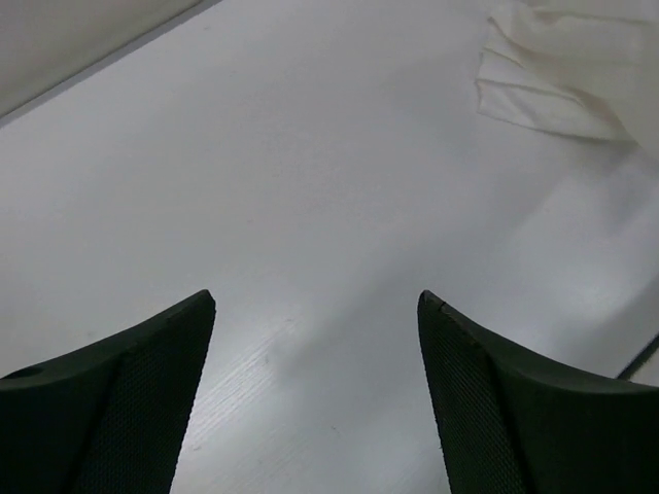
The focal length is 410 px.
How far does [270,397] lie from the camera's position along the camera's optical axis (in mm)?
439

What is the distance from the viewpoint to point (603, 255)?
0.501 metres

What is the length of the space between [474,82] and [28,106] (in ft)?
1.908

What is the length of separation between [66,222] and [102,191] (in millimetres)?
54

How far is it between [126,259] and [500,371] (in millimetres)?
472

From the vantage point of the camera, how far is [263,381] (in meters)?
0.443

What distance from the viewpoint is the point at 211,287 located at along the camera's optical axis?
18.24 inches

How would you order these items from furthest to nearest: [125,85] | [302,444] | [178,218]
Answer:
[125,85] > [178,218] > [302,444]

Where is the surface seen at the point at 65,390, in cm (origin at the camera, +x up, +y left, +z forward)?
(-2.3, 4.4, 6.6)

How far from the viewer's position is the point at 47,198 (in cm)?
47.6

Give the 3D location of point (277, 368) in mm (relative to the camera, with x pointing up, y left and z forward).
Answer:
(-130, 58, 447)

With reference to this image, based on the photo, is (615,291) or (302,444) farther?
(615,291)

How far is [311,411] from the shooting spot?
1.437 ft

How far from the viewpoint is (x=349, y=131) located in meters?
0.520

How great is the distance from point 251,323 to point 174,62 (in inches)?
14.14

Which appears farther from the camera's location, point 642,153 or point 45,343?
point 642,153

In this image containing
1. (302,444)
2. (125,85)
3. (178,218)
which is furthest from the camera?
(125,85)

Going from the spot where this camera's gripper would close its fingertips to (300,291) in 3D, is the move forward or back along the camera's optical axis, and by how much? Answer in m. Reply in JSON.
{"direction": "forward", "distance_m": 0.319}

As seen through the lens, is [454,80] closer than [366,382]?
No

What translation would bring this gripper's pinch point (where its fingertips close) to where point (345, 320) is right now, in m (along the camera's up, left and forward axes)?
(-0.063, -0.024, 0.314)

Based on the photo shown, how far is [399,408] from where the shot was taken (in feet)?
1.457

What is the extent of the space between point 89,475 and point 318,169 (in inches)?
17.93

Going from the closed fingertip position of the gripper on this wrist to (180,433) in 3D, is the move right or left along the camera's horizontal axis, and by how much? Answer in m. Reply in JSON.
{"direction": "left", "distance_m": 0.037}

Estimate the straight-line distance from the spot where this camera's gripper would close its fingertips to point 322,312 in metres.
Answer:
0.319

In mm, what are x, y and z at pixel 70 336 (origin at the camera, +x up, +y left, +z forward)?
(-94, 285, 441)

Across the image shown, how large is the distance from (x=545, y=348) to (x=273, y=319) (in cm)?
31.8

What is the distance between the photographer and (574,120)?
1.787ft
